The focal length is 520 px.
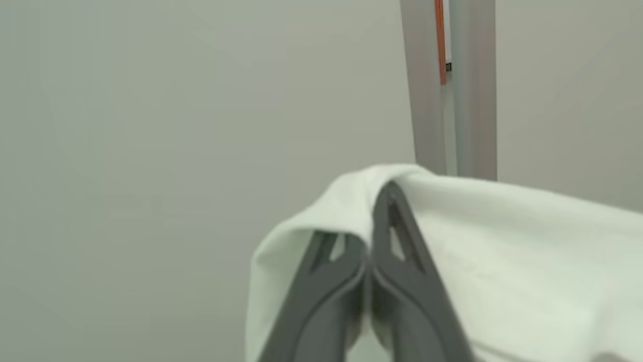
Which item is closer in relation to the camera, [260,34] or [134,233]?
[260,34]

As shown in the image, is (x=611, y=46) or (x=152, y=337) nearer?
(x=611, y=46)

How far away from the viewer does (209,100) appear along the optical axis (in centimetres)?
42.9

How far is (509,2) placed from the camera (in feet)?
1.40

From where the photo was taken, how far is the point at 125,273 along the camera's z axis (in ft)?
1.57

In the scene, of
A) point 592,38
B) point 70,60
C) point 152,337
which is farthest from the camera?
point 152,337

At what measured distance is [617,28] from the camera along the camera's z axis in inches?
17.60

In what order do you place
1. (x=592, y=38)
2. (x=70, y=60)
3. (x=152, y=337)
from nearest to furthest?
(x=70, y=60)
(x=592, y=38)
(x=152, y=337)

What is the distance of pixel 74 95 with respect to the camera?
41.3 centimetres

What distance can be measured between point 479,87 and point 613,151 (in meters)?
0.17

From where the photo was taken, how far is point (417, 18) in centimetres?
42.3

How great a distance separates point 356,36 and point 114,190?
0.804 ft

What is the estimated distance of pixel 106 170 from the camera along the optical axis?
1.443 feet

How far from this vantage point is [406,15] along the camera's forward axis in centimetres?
42.2

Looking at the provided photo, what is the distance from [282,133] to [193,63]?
9.3 cm

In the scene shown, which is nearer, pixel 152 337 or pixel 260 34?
pixel 260 34

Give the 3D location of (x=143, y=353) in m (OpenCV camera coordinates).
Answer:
(-0.173, 0.168, 0.515)

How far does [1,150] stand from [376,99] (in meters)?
0.31

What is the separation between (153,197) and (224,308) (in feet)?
0.43

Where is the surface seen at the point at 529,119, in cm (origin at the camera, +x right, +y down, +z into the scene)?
(19.7, -5.9, 47.1)

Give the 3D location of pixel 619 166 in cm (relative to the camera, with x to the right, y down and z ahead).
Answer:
(30.4, -1.5, 50.3)

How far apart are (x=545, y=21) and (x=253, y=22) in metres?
0.25

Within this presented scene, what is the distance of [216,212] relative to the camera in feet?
1.54
